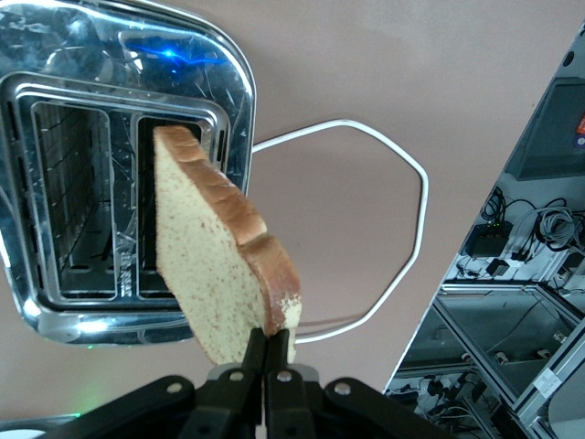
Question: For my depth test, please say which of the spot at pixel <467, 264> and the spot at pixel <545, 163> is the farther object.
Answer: spot at pixel <467, 264>

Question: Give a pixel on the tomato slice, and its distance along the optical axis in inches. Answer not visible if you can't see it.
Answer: not visible

